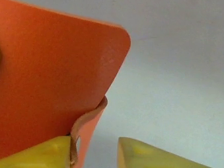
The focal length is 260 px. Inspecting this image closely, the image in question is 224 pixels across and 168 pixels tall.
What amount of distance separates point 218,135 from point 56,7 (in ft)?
0.643

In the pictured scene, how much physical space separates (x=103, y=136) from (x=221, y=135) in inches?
4.04

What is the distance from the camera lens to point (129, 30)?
23.2 centimetres

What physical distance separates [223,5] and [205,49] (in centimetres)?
3.5

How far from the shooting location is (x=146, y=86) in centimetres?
22.8

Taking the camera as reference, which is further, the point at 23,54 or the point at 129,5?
the point at 129,5

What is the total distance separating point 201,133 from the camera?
8.23 inches

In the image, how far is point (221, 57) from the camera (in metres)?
0.198

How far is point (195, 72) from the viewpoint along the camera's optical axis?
0.207m

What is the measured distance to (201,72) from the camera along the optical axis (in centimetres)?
20.5

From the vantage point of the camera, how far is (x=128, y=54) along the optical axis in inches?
9.19

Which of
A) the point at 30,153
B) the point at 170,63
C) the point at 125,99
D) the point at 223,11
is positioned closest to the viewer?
the point at 30,153

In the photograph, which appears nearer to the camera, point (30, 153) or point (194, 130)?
point (30, 153)

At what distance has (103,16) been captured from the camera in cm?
24.3

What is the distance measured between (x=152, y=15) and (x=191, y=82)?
0.212 ft

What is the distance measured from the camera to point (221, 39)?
19.7 centimetres

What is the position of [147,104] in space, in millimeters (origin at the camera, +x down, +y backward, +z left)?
(17, -228, -30)

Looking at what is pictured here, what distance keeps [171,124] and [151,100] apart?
0.084ft

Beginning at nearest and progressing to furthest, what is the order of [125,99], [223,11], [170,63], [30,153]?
[30,153] < [223,11] < [170,63] < [125,99]

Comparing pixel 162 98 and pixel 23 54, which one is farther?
pixel 162 98

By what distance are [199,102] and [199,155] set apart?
0.135ft

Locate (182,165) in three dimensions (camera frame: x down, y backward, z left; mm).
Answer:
(22, -75, -19)

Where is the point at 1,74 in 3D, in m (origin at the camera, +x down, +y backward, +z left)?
(-0.003, -0.083, 0.036)
